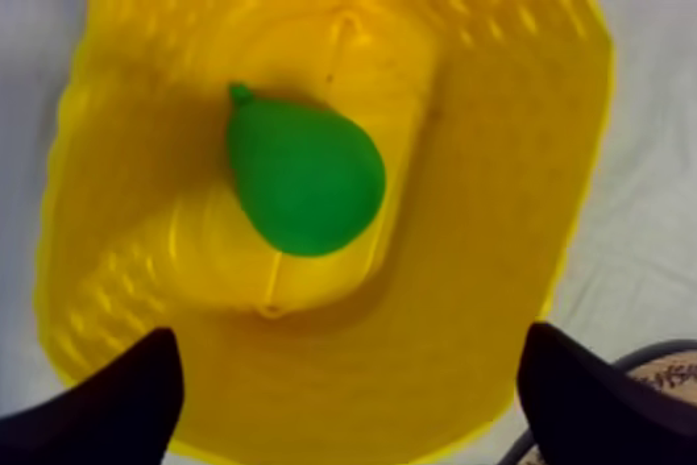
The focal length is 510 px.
(1) pick one, left or right: which side of the yellow basket @ (484,224) is the green pear on in the picture?
A) left
B) right
Solution: A
(2) Is the green pear less than 16 cm in width?
A) Yes
B) No
Solution: A
